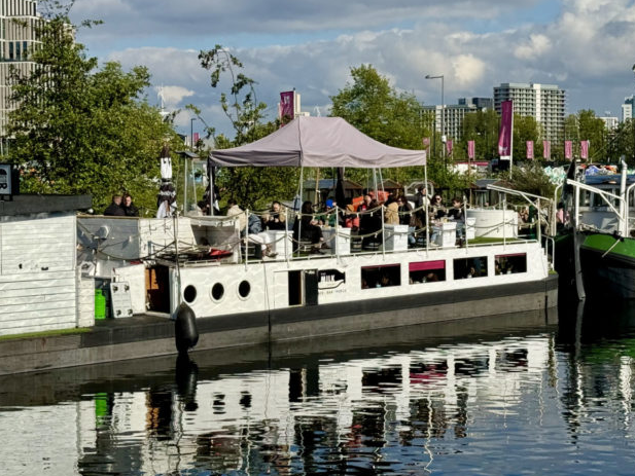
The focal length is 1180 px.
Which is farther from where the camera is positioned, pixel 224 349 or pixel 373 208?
pixel 373 208

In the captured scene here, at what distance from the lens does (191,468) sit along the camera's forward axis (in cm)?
2181

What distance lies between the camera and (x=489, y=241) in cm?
4181

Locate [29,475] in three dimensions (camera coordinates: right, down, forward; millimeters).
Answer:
(-5144, 4245, 21299)

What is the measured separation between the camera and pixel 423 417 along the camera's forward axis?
2612 cm

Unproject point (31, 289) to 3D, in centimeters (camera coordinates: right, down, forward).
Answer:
(-712, 128, 2960)

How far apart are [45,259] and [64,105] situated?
62.9 feet

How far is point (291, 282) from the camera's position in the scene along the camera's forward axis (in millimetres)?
35409

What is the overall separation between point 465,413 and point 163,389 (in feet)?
24.2

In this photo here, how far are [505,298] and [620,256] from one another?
6.70 meters

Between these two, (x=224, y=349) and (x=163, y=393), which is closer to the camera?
(x=163, y=393)

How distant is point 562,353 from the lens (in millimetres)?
34701

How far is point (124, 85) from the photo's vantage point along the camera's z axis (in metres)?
48.4

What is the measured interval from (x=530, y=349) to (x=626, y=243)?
1133 centimetres

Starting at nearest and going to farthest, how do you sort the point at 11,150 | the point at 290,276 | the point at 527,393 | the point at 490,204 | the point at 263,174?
the point at 527,393
the point at 290,276
the point at 11,150
the point at 263,174
the point at 490,204

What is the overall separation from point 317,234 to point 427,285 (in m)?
4.67

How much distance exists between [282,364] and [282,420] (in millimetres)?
6588

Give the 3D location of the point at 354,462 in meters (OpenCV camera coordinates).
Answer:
(0.70, 4.24, 22.36)

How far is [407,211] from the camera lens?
132ft

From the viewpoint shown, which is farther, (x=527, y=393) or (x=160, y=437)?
(x=527, y=393)

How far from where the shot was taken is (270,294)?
1361 inches

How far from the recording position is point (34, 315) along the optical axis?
1171 inches

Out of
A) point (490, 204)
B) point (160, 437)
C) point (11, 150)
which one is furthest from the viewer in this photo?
point (490, 204)
